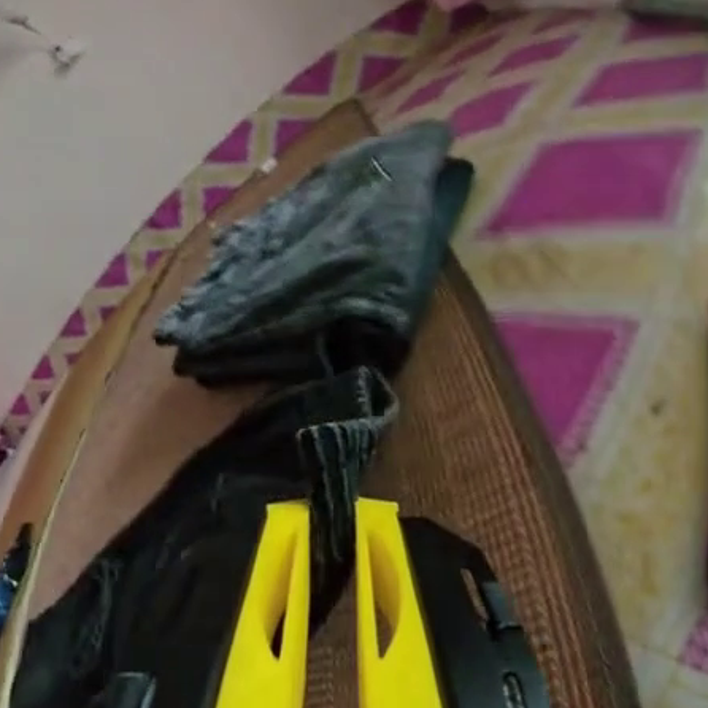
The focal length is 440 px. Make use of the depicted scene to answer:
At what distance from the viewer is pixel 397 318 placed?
1.448 ft

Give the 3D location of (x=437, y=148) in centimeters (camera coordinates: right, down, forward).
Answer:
(11.8, -29.9, 62.9)

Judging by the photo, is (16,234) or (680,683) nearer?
(680,683)

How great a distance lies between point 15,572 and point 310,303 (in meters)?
1.29

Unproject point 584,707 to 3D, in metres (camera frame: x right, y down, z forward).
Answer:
(0.150, 0.199, 0.193)

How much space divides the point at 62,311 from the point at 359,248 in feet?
9.88

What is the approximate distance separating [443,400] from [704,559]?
27.5 centimetres

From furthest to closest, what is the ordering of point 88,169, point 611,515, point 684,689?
point 88,169, point 611,515, point 684,689

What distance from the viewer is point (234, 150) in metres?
2.33

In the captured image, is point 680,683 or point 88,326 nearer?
point 680,683

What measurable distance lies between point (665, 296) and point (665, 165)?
0.790 ft

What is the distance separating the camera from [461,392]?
437 mm

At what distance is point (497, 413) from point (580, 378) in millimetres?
80

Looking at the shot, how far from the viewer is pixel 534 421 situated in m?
0.37

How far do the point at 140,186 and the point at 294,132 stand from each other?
3.001ft

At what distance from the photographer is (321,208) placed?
70.0cm

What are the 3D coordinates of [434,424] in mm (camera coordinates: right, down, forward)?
(79, 67, 432)

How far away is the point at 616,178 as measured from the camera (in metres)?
0.51

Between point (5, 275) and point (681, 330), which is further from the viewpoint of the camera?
point (5, 275)

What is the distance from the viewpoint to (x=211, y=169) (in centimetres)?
237.6

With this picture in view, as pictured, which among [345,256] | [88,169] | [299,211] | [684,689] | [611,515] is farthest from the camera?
[88,169]

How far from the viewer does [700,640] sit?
0.602 feet

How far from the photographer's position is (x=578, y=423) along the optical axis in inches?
13.39
